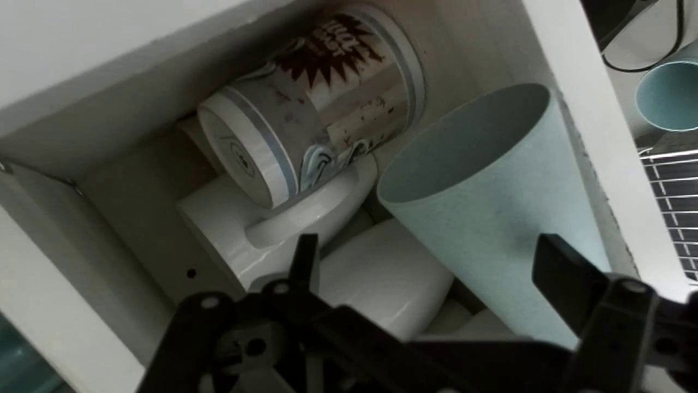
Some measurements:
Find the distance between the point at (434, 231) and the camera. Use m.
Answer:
About 0.169 m
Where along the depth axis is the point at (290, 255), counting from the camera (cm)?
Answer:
About 29.4 cm
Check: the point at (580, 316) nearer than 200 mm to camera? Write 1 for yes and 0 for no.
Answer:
1
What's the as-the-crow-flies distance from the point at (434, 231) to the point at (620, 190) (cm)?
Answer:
About 10.4 cm
